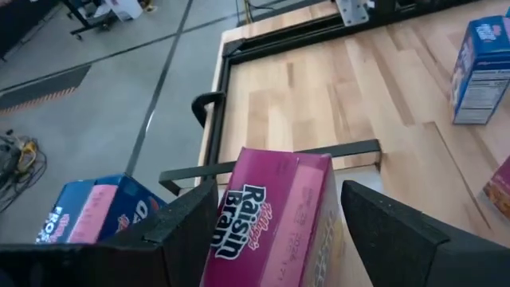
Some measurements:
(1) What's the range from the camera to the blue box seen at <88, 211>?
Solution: ~4.9 inches.
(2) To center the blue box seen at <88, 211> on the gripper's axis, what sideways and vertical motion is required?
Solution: 3.6 inches to the left, 0.7 inches down.
